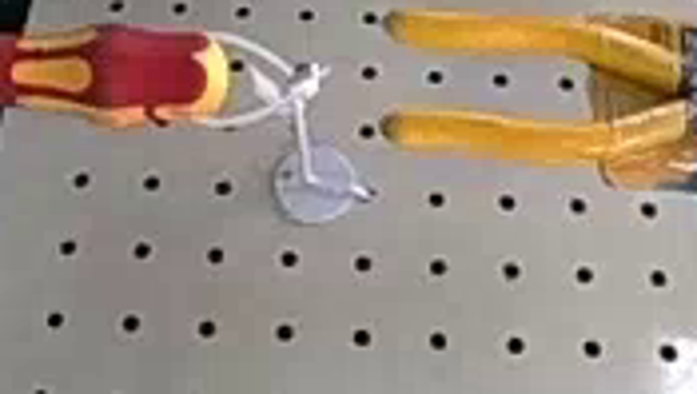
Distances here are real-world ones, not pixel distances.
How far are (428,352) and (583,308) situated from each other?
0.208ft

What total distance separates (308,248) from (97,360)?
0.294 feet

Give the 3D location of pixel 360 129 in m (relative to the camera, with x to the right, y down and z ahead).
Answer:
(0.005, -0.029, 0.368)

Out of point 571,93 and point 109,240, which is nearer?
point 109,240

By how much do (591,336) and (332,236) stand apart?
106 millimetres

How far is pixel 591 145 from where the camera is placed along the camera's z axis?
26.8 cm

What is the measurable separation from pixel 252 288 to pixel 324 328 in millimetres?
32

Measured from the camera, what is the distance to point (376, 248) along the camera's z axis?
347mm

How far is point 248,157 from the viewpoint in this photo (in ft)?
1.181

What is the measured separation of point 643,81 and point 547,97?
94mm

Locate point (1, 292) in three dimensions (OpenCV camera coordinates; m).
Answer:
(-0.133, 0.036, 0.332)

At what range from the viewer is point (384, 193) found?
357 mm

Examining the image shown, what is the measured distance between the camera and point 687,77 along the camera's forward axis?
0.924 ft

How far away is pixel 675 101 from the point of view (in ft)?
0.925

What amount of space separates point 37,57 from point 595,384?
23.0 cm

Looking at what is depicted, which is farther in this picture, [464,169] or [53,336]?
[464,169]

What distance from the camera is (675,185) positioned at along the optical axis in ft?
0.892

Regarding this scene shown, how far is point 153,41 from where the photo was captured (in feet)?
0.867

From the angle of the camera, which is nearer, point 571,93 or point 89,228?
point 89,228

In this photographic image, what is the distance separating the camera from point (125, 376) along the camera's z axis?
1.057 ft

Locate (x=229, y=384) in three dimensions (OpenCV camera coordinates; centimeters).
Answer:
(-4.4, 6.8, 32.4)
